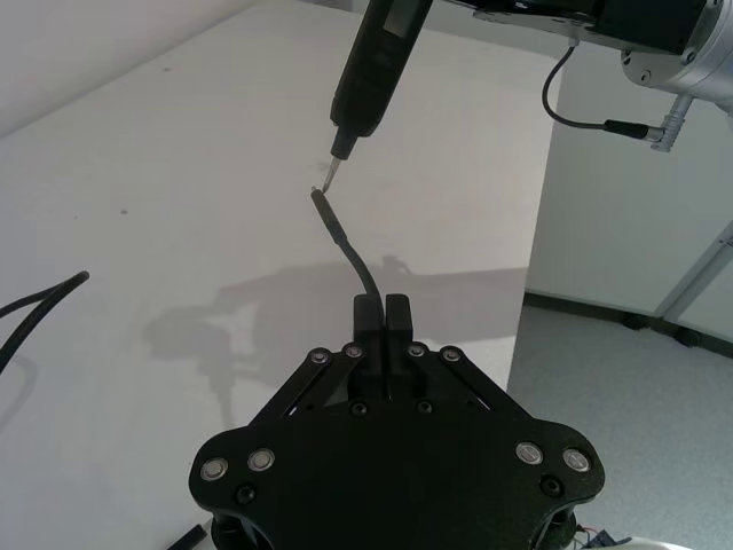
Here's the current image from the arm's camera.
farther from viewpoint the point at x=486, y=438 vs the point at x=556, y=162 ... the point at x=556, y=162
depth order the point at x=197, y=470 vs the point at x=140, y=290 - farther ... the point at x=140, y=290
depth to the point at x=472, y=280 ... 38.1 centimetres
distance camera to the point at x=244, y=257 ... 37.7 centimetres
the point at x=490, y=472 distance from viewpoint ... 9.8 centimetres
